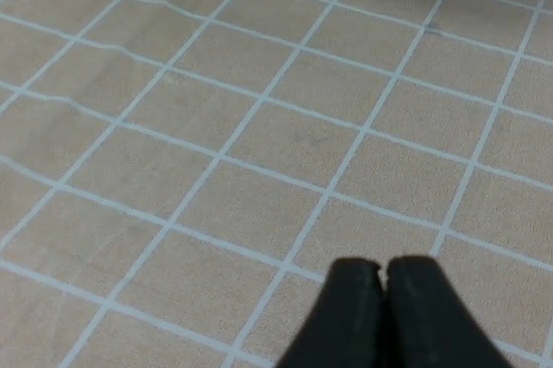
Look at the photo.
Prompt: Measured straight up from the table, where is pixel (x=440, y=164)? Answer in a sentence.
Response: It's 0.0 inches up.

